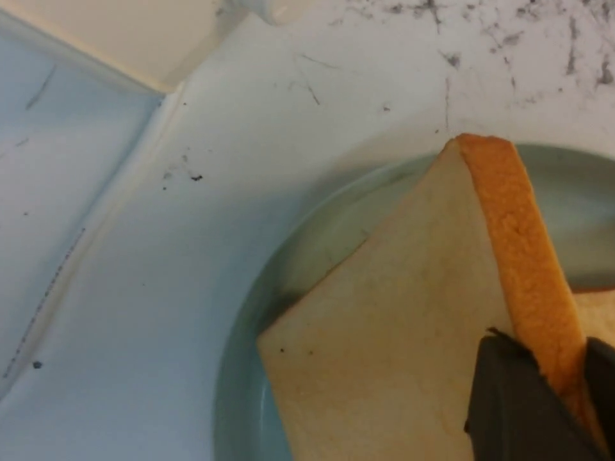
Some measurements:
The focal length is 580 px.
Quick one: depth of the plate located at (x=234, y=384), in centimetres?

The z-distance from the camera to the plate located at (x=234, y=384) is 20.2 cm.

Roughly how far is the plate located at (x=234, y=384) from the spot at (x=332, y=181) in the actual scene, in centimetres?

distance from the plate located at (x=234, y=384) to the spot at (x=332, y=181) is roughly 7.9 cm

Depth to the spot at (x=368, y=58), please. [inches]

The distance from the camera to the spot at (x=368, y=58) is 8.3 in.

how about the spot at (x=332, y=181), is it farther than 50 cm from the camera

no

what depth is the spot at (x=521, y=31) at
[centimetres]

Relative to the camera, the spot at (x=521, y=31) sits at a depth of 19.8 cm.

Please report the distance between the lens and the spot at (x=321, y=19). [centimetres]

The z-distance from the camera to the spot at (x=321, y=19) is 21.5 cm.

